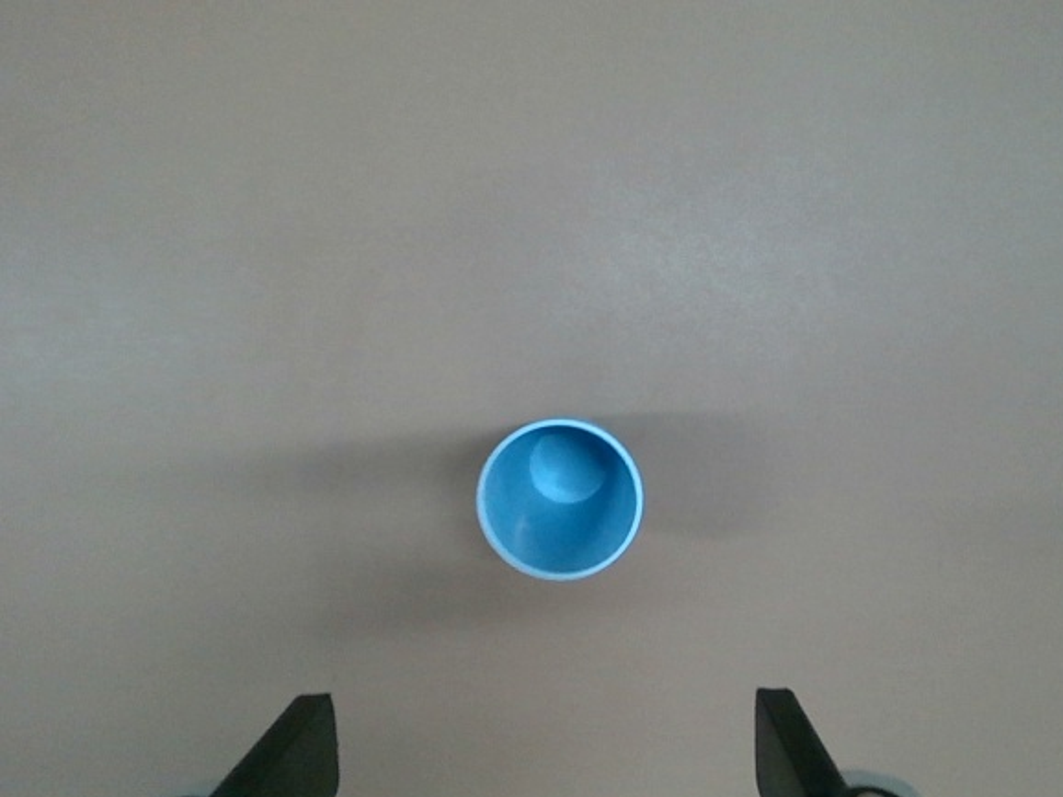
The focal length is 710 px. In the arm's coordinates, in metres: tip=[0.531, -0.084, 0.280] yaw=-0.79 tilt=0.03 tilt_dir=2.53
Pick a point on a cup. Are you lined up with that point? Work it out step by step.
Cup: at (561, 497)
Where the gripper would land: (583, 485)
Gap right in the picture: about -0.014 m
Gap up in the picture: about -0.009 m
Picture right, in the arm's axes = (cos(yaw), sin(yaw)) = (cos(-0.79), sin(-0.79)) = (0.704, -0.710)
Picture up, in the arm's axes = (-sin(yaw), cos(yaw)) = (0.710, 0.704)
Move = gap right * picture right + gap up * picture up = -0.014 * (0.704, -0.710) + (-0.009) * (0.710, 0.704) = (-0.016, 0.004) m
Goal = tip + move = (0.531, -0.084) + (-0.016, 0.004) = (0.515, -0.080) m
Distance to move = sqrt((-0.016)^2 + 0.004^2) = 0.016 m
Lined up (within 0.02 m)? 0.016 < 0.02, so yes
